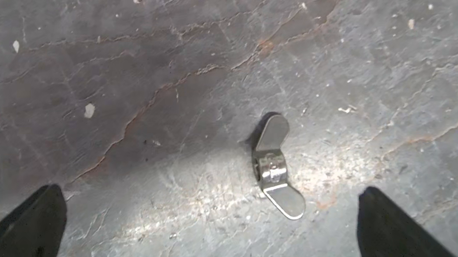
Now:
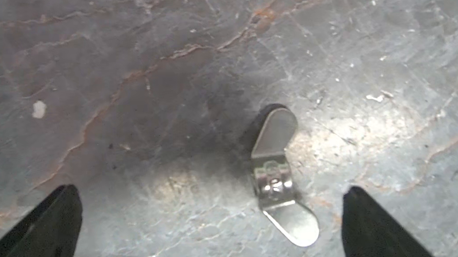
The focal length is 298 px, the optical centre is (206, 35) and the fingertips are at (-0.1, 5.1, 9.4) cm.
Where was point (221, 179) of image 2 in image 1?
[230, 170]
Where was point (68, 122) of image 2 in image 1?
[113, 121]
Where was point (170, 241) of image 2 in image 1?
[188, 222]
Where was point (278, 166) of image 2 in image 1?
[276, 157]
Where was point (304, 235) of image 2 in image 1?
[293, 211]
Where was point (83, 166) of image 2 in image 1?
[121, 157]
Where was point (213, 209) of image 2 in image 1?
[223, 195]
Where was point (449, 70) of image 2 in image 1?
[395, 92]
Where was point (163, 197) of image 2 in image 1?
[184, 185]
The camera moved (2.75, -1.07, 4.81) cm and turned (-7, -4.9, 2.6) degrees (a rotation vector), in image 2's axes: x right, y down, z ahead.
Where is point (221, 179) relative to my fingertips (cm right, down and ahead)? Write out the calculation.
Match in image 1: (230, 170)
Lens distortion: small
Corrected for the turn = (230, 170) rotated by (7, 4.9, -2.6) degrees = (259, 128)
Disparity in y = 128 - 179 = -51 px
Pixels from centre = 128 - 35 = 93 px
Depth = (focal length * move down - pixels from centre * move ahead) / disparity = (298 * (-1.07) - 93 * 4.81) / (-51) = (-318.86 - 447.33) / (-51) = -766.19 / (-51) = 15.0 cm
Right of the camera ~ 0.7 cm
Down from the camera ~ 6.8 cm
Offset = (right, down, depth) - fingertips = (0.7, 6.8, 15.0) - (-0.1, 5.1, 9.4) = (0.8, 1.7, 5.6) cm
Between the fingers? no
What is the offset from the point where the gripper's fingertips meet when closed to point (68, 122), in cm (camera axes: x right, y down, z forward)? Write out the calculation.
Match in image 1: (113, 121)
Lens distortion: small
Corrected for the turn = (113, 121) rotated by (7, 4.9, -2.6) degrees = (145, 85)
Disparity in x = 145 - 68 = 77 px
Pixels from centre = 145 - 206 = -61 px
Depth = (focal length * move right - pixels from centre * move ahead) / disparity = (298 * 2.75 - (-61) * 4.81) / 77 = (819.5 - (-293.41)) / 77 = 1112.91 / 77 = 14.5 cm
Right of the camera ~ -6.7 cm
Down from the camera ~ 3.9 cm
Offset = (right, down, depth) - fingertips = (-6.7, 3.9, 14.5) - (-0.1, 5.1, 9.4) = (-6.6, -1.2, 5.1) cm
Between the fingers? no
